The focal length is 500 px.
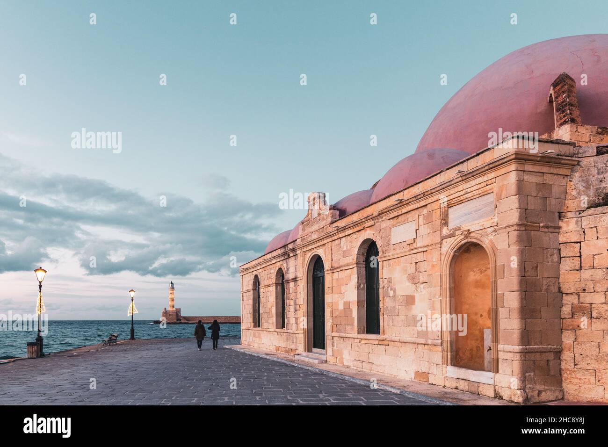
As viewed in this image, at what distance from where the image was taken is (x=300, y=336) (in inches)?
765

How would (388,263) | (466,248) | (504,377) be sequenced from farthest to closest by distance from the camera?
(388,263) → (466,248) → (504,377)

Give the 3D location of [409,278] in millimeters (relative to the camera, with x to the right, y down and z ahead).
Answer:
(2573, 1340, 12148)

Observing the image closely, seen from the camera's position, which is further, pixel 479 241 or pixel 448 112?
pixel 448 112

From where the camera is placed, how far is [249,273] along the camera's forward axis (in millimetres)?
27578

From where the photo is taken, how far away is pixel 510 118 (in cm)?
1262

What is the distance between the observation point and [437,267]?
11.0m

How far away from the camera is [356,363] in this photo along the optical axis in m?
14.7

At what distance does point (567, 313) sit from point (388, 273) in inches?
195

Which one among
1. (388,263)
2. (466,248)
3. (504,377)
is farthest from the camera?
(388,263)

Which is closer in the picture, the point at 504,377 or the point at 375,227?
the point at 504,377

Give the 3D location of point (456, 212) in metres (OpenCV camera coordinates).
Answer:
(3.22, -0.23, 10.53)

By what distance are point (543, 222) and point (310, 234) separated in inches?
414

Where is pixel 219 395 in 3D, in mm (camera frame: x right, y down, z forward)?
(-1699, 3469, 10023)

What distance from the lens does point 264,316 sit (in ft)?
81.3

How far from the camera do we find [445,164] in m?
13.6

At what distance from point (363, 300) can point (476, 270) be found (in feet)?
15.6

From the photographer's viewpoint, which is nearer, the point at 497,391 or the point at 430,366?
the point at 497,391

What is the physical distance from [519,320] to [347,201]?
10.3 meters

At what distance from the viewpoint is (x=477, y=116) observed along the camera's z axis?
1382 centimetres

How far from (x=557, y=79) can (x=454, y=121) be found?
363 cm

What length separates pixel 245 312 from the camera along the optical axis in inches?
1109

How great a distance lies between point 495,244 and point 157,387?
7.87 meters
